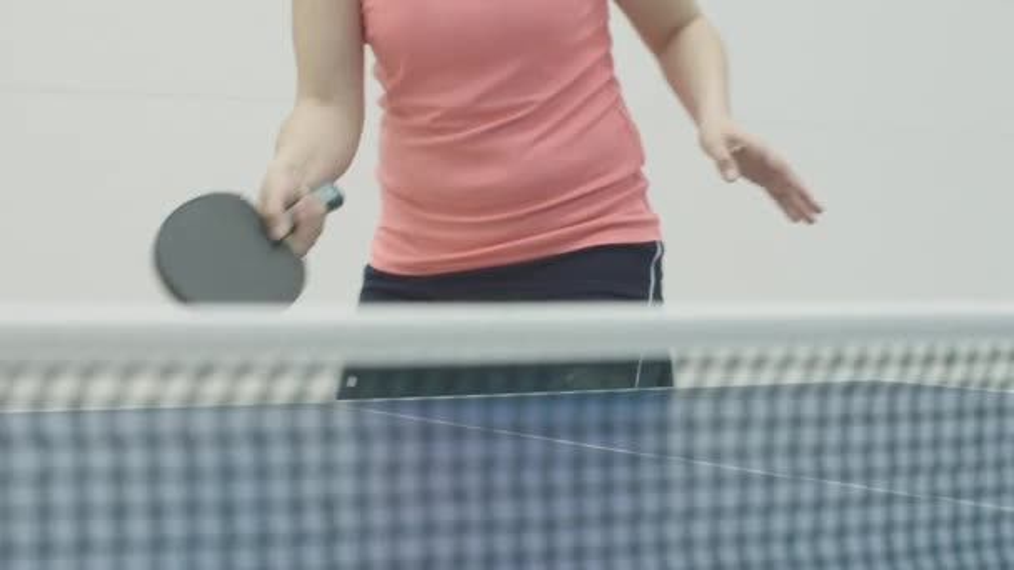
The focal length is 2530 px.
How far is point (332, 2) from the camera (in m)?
2.812
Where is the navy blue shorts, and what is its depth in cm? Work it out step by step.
Pixel: (519, 285)
Edge pixels: (346, 372), (659, 295)
Apparent size = √((659 − 346)² + (372 − 295)²) = 322 px
Actual size ≈ 35.9 cm
Distance = focal length × actual size ÷ apparent size = 2530 × 35.9 ÷ 322 = 282.1 cm
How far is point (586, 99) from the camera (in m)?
2.841
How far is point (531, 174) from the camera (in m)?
2.786
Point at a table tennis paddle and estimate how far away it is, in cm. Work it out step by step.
Pixel: (229, 252)
Edge pixels: (155, 254), (341, 205)
Apparent size = √((341 − 155)² + (254 − 205)²) = 192 px
Actual size ≈ 20.3 cm
Distance = focal length × actual size ÷ apparent size = 2530 × 20.3 ÷ 192 = 267.5 cm
